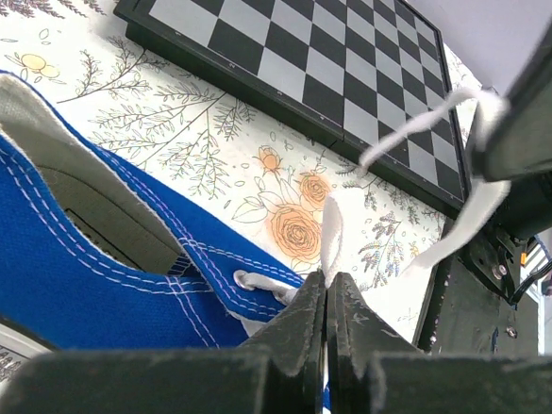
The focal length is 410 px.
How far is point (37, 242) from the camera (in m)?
0.12
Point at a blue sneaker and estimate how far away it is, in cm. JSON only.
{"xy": [87, 263], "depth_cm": 12.4}
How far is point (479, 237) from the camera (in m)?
0.38
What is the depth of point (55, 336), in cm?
13.2
